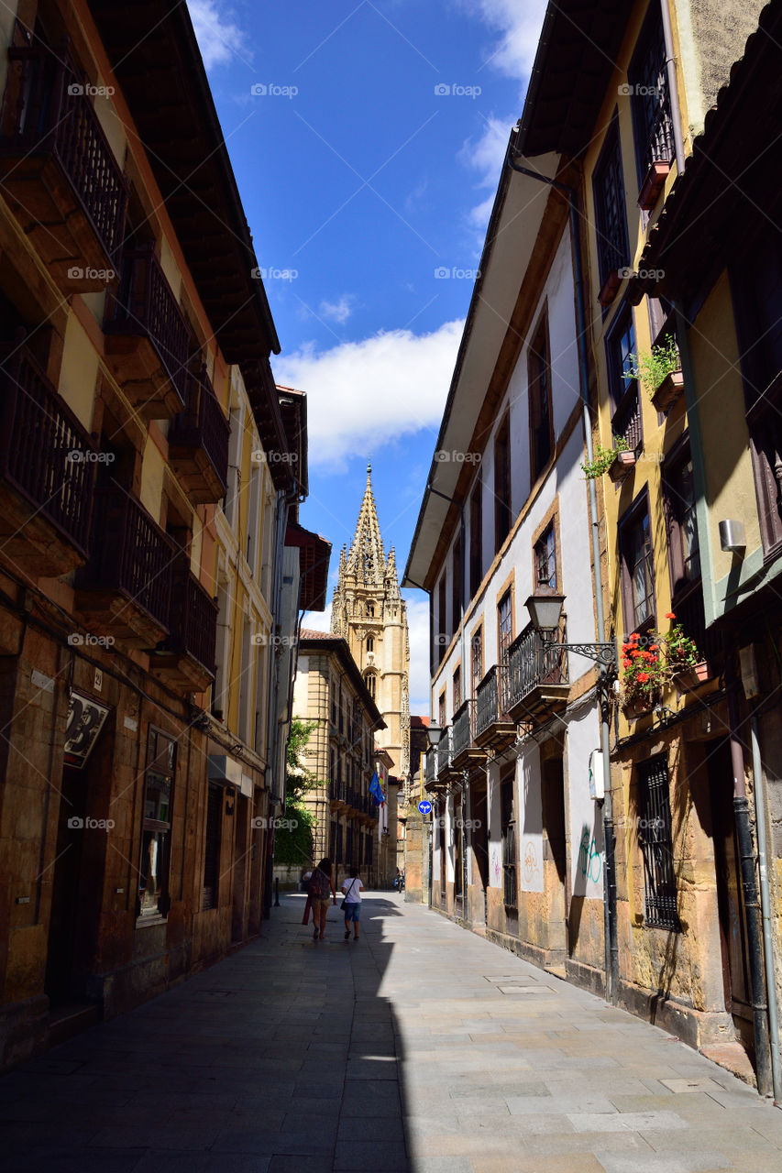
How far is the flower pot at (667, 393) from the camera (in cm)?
798.0
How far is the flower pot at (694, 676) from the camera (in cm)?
769.9
